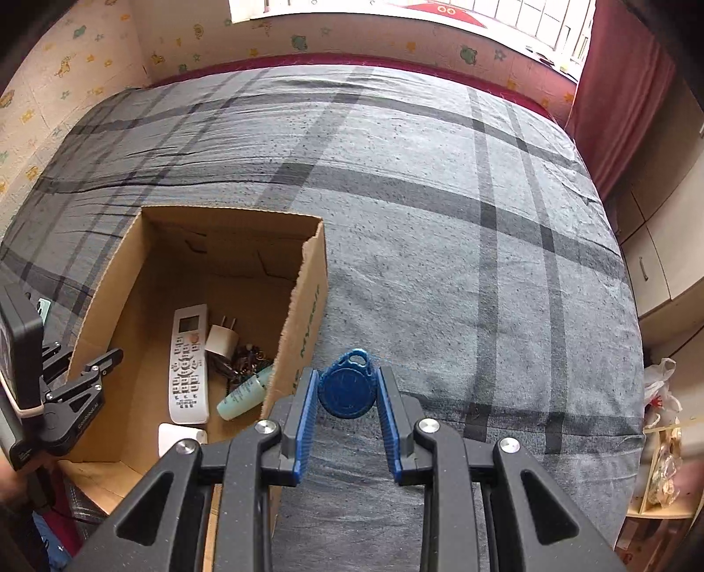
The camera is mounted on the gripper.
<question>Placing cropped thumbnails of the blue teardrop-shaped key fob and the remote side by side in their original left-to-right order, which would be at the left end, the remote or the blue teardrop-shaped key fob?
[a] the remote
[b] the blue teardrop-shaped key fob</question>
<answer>a</answer>
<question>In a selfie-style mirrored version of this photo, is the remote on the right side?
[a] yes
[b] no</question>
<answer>a</answer>
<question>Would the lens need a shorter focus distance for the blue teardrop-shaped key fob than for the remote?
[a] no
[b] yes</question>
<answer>b</answer>
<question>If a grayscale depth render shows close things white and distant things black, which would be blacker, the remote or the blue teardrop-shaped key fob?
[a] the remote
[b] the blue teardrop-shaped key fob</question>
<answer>a</answer>
